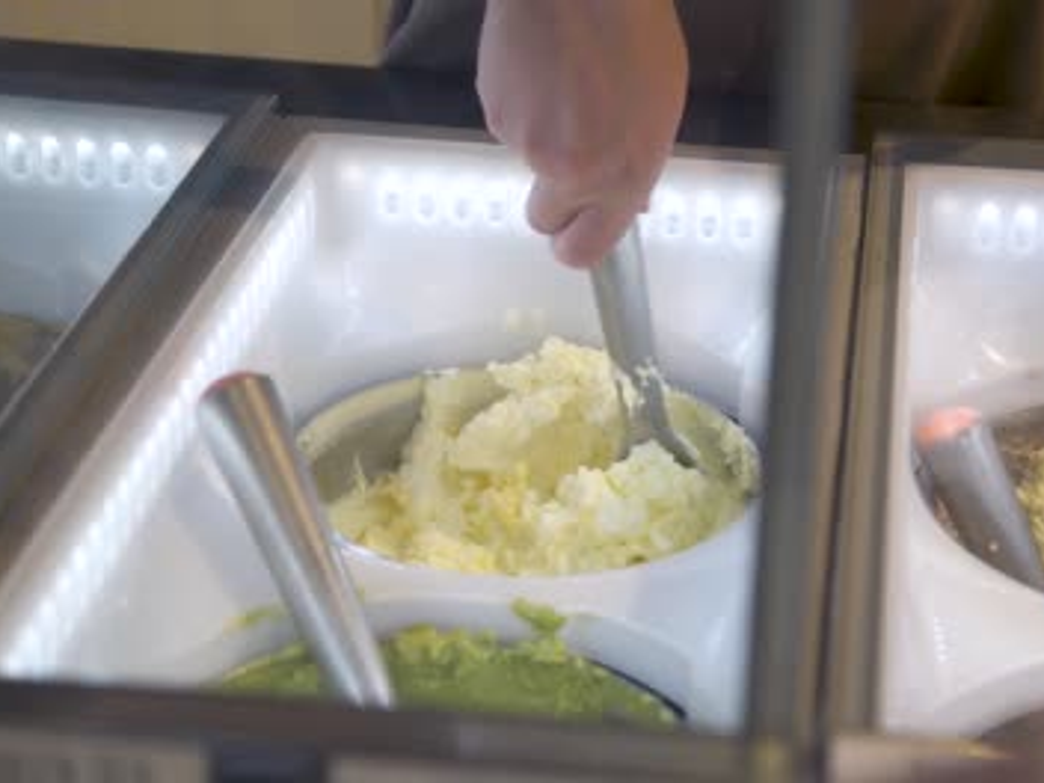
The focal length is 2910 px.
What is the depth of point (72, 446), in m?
1.242
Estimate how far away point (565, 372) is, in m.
1.500
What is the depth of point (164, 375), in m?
1.303
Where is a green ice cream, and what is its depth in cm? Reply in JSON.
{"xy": [478, 674], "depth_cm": 129.7}
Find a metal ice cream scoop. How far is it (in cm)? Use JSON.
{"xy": [292, 532], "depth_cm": 117.2}
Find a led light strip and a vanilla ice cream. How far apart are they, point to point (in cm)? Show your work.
Led light strip: pixel (158, 452), depth ≈ 128.3 cm
Vanilla ice cream: pixel (547, 476), depth ≈ 146.2 cm
Difference across the image ≈ 16.7 cm
Depth difference = 146.2 - 128.3 = 17.9 cm
Distance = √(difference across the image² + depth difference²) = √(16.7² + 17.9²) = 24.5 cm
